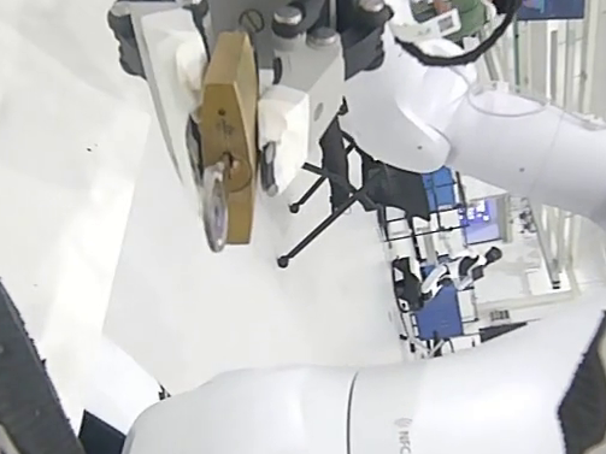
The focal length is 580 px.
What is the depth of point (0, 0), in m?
0.336
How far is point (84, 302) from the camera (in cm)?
37.0
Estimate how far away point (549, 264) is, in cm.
520.4
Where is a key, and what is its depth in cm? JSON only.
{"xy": [215, 212], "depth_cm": 14.3}
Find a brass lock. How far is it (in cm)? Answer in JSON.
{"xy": [229, 112], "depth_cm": 13.0}
